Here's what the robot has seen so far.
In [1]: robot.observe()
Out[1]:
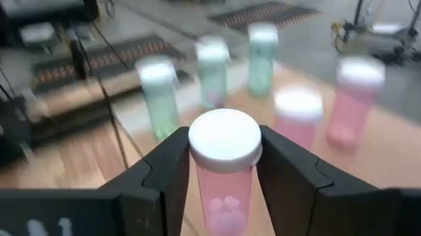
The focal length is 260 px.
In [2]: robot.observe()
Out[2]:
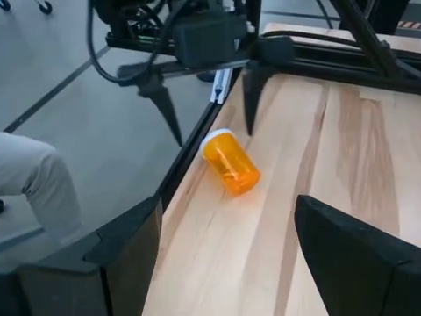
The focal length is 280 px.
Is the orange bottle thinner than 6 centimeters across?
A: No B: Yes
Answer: B
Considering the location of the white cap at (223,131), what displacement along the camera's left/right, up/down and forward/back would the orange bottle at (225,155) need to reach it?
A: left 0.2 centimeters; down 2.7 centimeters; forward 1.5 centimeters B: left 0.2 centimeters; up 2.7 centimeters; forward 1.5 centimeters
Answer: B
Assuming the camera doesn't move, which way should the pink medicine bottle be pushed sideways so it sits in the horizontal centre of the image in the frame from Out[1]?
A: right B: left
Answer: B
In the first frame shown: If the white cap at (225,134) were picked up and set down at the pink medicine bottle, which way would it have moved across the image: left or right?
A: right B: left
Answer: A
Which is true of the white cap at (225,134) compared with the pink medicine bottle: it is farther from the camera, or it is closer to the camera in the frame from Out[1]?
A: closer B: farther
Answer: A
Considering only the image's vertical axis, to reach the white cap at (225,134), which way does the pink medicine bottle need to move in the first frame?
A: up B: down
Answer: B
